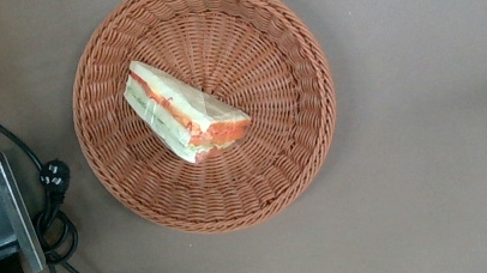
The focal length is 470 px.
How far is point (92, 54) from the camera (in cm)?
51.6
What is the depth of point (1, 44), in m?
0.562
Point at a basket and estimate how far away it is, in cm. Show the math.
Location: (268, 35)
Endpoints: (73, 104), (336, 104)
Size in pixels = 336 - 73 = 263 px
Physical size ≈ 30.0 cm
Distance = focal length · physical size / size in pixels = 470 · 30.0 / 263 = 53.6 cm
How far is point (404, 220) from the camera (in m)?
0.605
